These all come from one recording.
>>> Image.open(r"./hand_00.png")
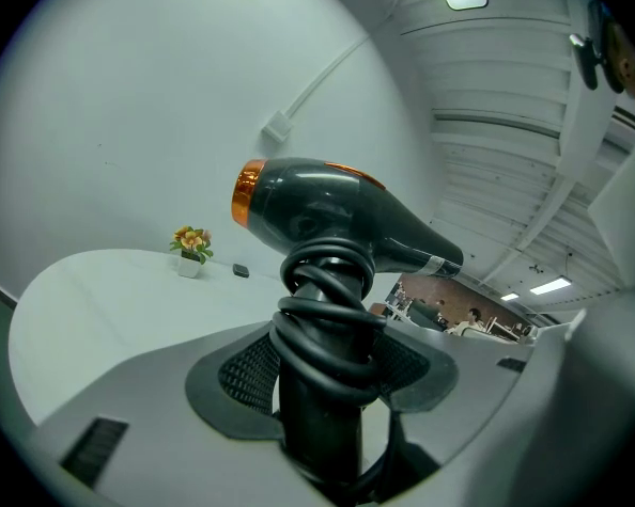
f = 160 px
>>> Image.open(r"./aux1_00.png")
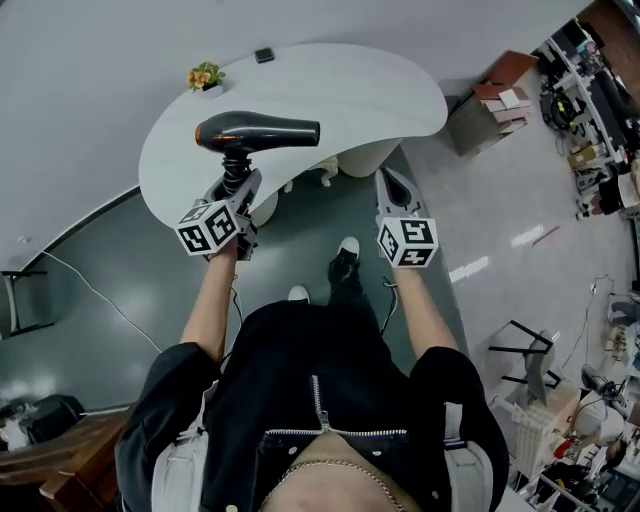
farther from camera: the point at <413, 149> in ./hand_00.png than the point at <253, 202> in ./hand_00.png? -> yes
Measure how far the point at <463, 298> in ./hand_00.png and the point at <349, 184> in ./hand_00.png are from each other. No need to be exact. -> about 609 centimeters
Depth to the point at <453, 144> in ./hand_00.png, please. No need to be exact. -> about 100 centimeters
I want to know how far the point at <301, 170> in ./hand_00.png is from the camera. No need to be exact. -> about 11 centimeters
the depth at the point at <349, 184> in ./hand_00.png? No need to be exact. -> about 11 centimeters
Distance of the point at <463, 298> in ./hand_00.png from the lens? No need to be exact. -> about 391 centimeters
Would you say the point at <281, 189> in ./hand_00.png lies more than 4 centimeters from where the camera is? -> yes
